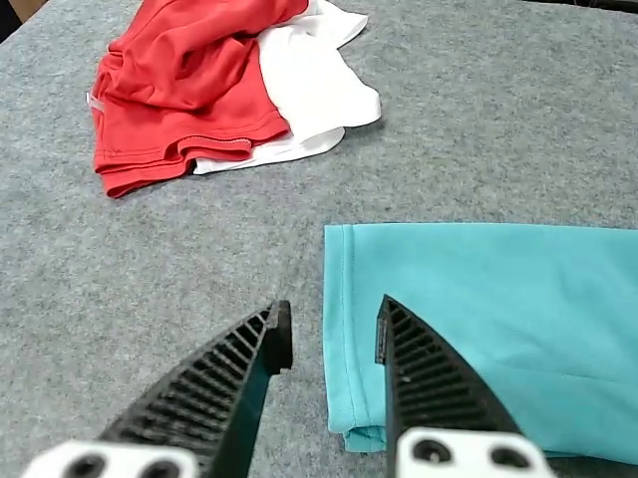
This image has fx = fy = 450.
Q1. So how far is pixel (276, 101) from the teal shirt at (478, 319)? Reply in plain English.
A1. From pixel (276, 101) to the teal shirt at (478, 319) it is 0.260 meters.

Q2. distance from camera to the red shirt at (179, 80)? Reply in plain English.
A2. From the look of it, the red shirt at (179, 80) is 0.418 meters from the camera.

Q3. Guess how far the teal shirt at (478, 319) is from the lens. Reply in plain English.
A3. Looking through the camera, the teal shirt at (478, 319) is about 0.272 meters away.

